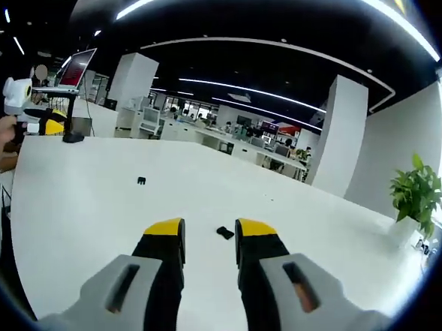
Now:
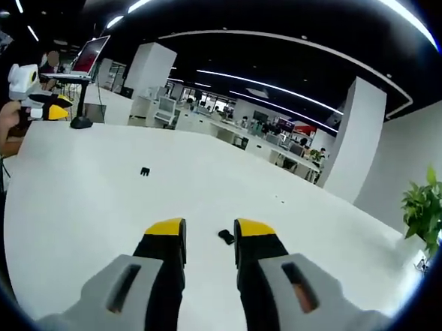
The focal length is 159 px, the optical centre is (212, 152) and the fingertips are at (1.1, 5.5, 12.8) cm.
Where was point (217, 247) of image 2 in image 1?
[216, 244]
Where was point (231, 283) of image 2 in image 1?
[232, 282]
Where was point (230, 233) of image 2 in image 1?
[227, 229]
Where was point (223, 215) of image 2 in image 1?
[218, 216]
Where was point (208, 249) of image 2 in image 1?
[208, 249]
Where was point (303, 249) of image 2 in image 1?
[298, 244]
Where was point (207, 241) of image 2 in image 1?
[206, 240]
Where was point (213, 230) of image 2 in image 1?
[211, 229]
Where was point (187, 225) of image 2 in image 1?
[186, 226]
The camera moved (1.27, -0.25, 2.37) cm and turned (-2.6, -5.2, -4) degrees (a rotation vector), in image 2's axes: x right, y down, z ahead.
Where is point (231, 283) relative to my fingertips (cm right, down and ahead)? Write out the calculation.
Same point in image 1: (232, 282)
Lens distortion: too large to triangulate
Depth ≈ 14.7 cm
Right of the camera ≈ 2.4 cm
Down from the camera ≈ 16.4 cm
Offset = (right, down, depth) - fingertips = (2.4, 16.4, 14.7) - (1.1, 5.5, 12.8) = (1.3, 10.9, 1.9) cm
Between the fingers? no
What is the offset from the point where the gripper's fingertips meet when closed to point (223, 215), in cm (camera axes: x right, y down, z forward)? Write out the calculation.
Same point in image 1: (218, 216)
Lens distortion: small
With the camera's turn undone = (218, 216) rotated by (2.6, 5.2, 4) degrees = (228, 209)
Parallax in y = 209 - 215 = -6 px, too small to triangulate
Depth ≈ 29.2 cm
Right of the camera ≈ 2.2 cm
Down from the camera ≈ 12.4 cm
Offset = (right, down, depth) - fingertips = (2.2, 12.4, 29.2) - (1.1, 5.5, 12.8) = (1.1, 6.9, 16.4) cm
Between the fingers? no
